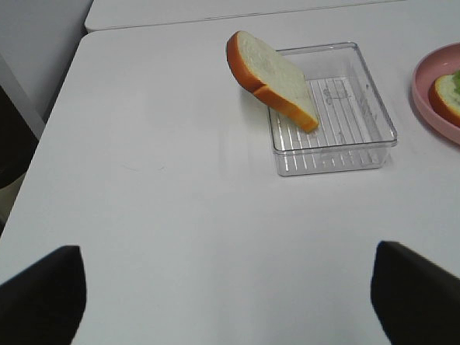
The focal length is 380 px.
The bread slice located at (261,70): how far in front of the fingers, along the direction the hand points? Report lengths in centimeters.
35.2
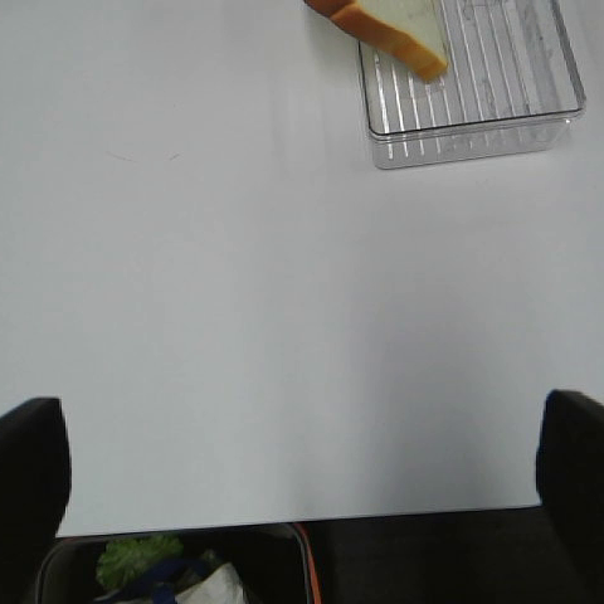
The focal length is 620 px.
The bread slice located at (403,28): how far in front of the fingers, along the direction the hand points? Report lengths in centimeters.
33.1
